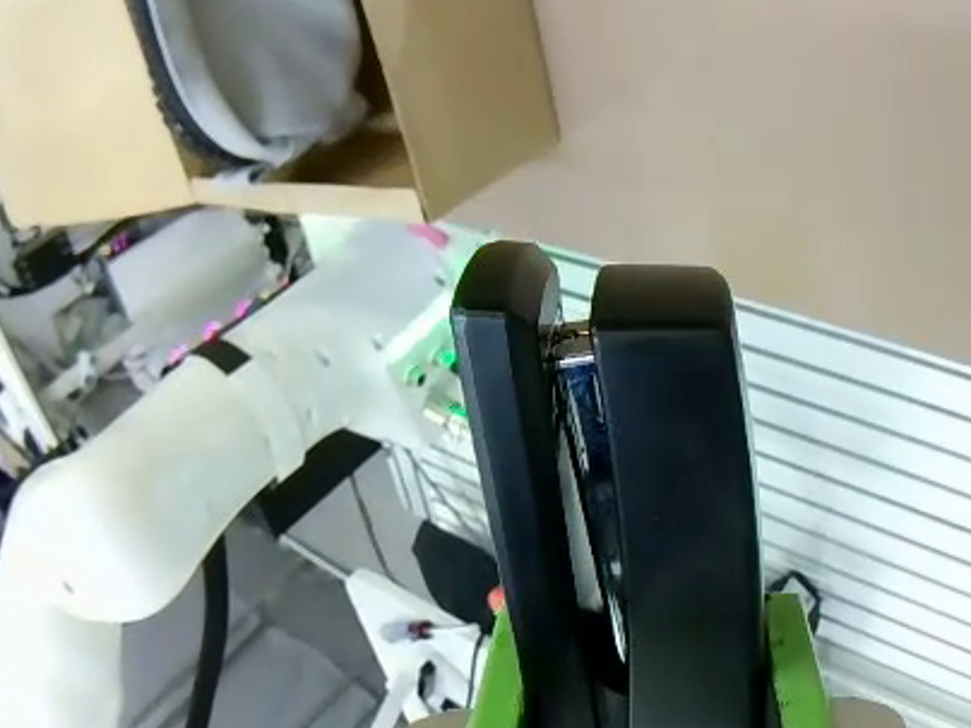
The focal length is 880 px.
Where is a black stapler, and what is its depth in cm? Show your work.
Location: (635, 587)
Opposite edges: (503, 583), (758, 545)
Span in pixels = sqrt((758 - 503)**2 + (583 - 545)**2) = 258 px
True span ~ 3.5 cm
Depth = focal length * true span / span in pixels = 880 * 3.5 / 258 = 11.9 cm
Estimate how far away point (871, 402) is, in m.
0.535
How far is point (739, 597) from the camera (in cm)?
12.0
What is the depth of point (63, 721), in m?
0.470
